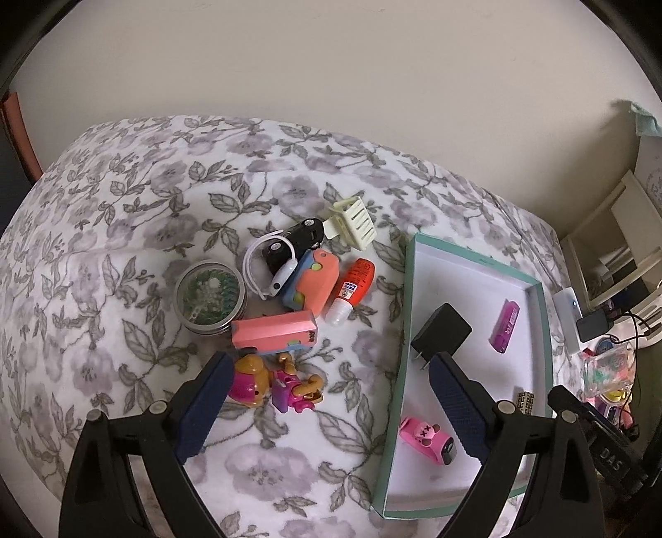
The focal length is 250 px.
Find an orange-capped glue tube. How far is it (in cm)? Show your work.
Position in the image: (355, 284)
Opposite edges: (328, 323), (370, 261)
Size in the image = √((370 − 328)² + (323 − 261)²) = 75 px
True size ≈ 7.6 cm
Depth = focal length × true size ÷ size in the image = 250 × 7.6 ÷ 75 = 25.3 cm
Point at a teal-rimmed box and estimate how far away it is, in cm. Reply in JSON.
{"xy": [421, 241], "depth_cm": 28.3}
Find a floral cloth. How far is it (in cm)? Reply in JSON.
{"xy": [143, 198], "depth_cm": 27.4}
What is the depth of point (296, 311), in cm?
20.5
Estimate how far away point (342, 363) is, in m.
0.228
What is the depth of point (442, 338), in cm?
22.2
